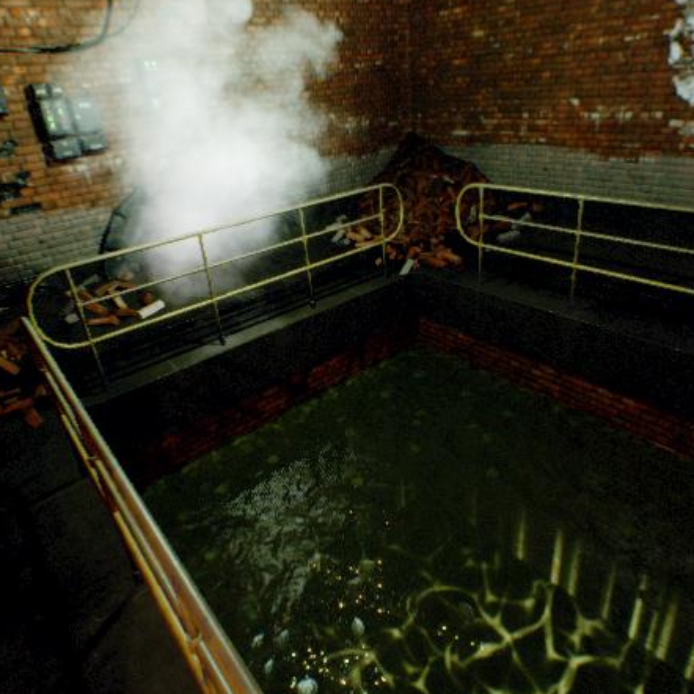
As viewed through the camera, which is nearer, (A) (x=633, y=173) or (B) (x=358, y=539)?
(A) (x=633, y=173)

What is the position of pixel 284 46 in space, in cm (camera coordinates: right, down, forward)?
(-91, -447, 714)

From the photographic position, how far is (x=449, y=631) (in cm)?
773

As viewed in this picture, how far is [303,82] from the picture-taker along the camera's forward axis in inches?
296

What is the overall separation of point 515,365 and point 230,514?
4.08m

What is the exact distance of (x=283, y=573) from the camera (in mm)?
7537

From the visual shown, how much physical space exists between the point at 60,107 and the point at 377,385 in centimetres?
531

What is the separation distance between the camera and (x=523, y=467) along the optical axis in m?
7.08

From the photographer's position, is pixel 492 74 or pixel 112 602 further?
pixel 492 74

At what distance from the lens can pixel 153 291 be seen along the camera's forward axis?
6.63 metres

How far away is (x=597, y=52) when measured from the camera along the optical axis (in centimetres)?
625

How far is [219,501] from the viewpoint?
6.32 m

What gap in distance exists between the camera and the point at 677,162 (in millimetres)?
6059

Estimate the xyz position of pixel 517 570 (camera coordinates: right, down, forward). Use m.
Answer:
(2.56, 3.31, 7.75)

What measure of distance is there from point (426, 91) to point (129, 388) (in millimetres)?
7022

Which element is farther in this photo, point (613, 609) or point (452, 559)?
point (452, 559)

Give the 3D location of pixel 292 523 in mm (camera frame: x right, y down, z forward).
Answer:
(-753, 2455, 7312)

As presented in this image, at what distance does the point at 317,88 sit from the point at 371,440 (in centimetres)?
559

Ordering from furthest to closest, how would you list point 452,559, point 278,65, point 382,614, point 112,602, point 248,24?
point 452,559
point 382,614
point 278,65
point 248,24
point 112,602

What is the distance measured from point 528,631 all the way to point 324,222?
6.86m

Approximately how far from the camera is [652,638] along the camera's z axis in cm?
647

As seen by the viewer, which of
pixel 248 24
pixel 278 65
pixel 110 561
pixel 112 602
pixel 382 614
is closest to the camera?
pixel 112 602

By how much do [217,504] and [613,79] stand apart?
7.39m
